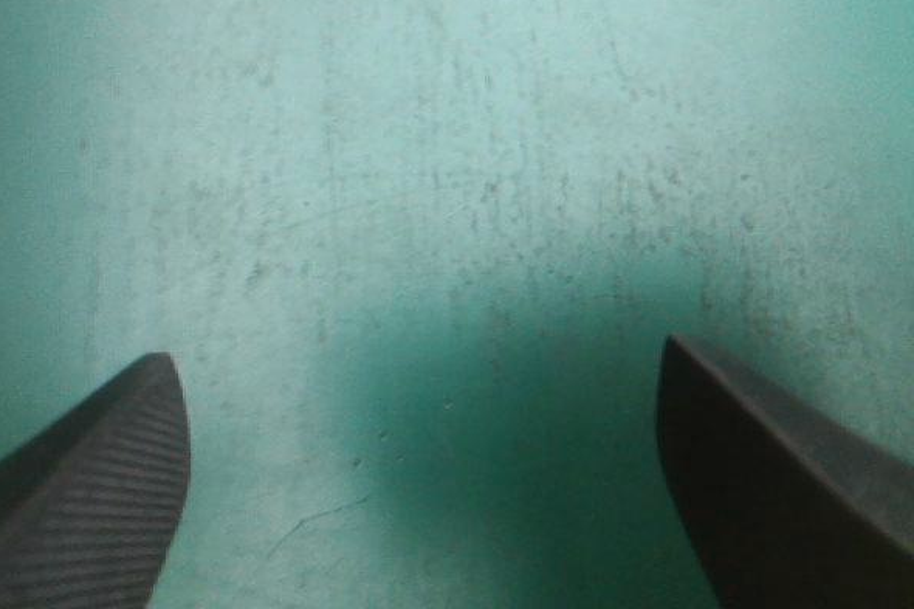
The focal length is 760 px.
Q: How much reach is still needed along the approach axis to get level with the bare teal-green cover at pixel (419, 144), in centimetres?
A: 22.7 centimetres
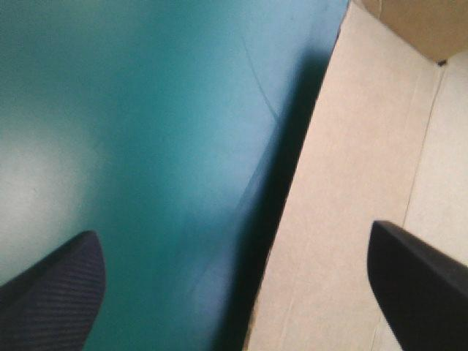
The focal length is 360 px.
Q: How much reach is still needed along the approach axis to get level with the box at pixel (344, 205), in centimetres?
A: 11.6 centimetres
